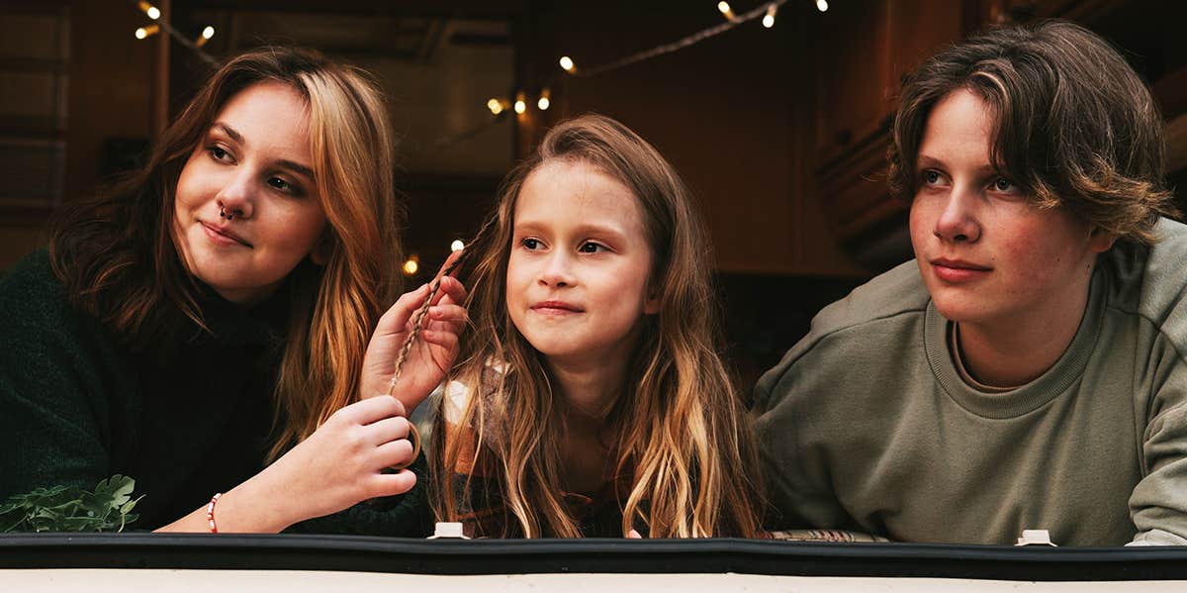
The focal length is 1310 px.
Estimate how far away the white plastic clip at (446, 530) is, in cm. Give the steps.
Endpoints: (427, 538), (470, 538)
Real span ≈ 3.2 cm
Apparent span = 470 − 427 = 43 px
Distance from the camera = focal length × real span ÷ apparent span = 1310 × 3.2 ÷ 43 = 97.5 cm
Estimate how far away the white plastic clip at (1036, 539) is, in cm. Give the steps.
Endpoints: (1015, 544), (1057, 545)
Real span ≈ 3.2 cm
Apparent span = √((1057 − 1015)² + (545 − 544)²) = 42 px
Distance from the camera = focal length × real span ÷ apparent span = 1310 × 3.2 ÷ 42 = 99.8 cm
